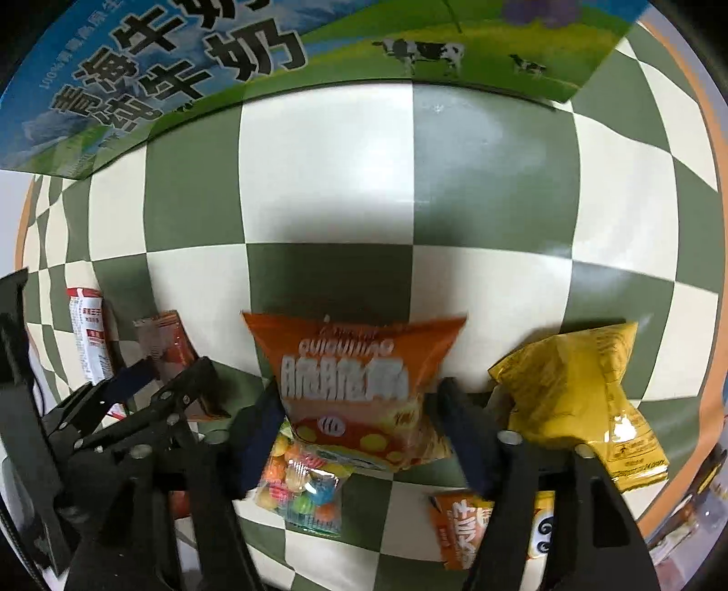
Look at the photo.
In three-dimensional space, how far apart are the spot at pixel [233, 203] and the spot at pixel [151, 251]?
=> 7.7 cm
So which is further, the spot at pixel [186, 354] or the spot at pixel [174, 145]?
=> The spot at pixel [186, 354]
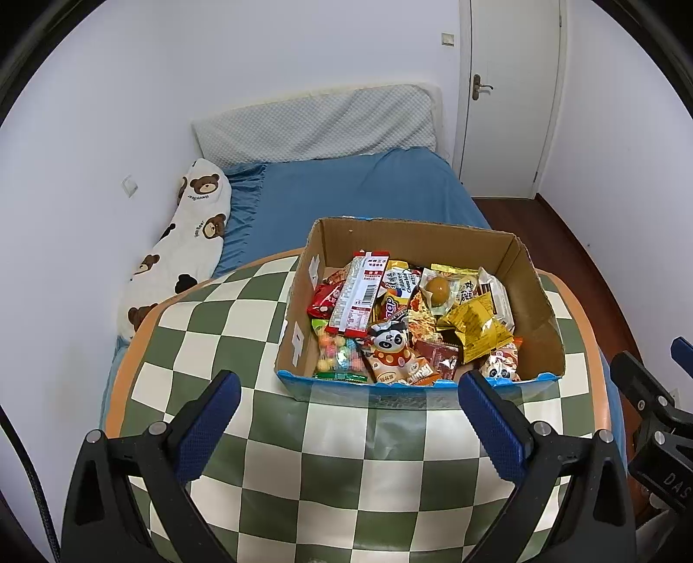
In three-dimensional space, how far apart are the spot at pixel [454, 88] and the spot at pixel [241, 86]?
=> 132.0 cm
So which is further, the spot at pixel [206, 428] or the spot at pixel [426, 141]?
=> The spot at pixel [426, 141]
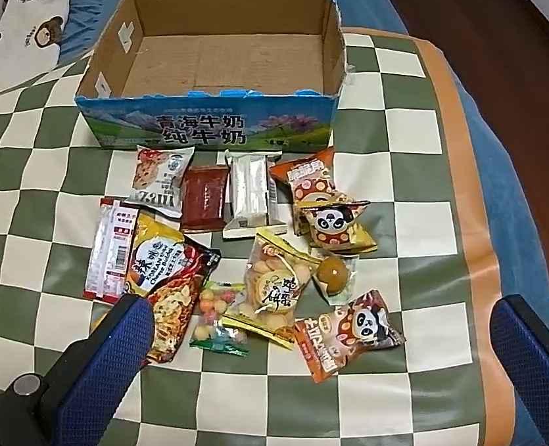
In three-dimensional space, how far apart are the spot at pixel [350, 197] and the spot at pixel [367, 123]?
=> 12.5 cm
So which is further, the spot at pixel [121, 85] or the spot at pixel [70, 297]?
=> The spot at pixel [121, 85]
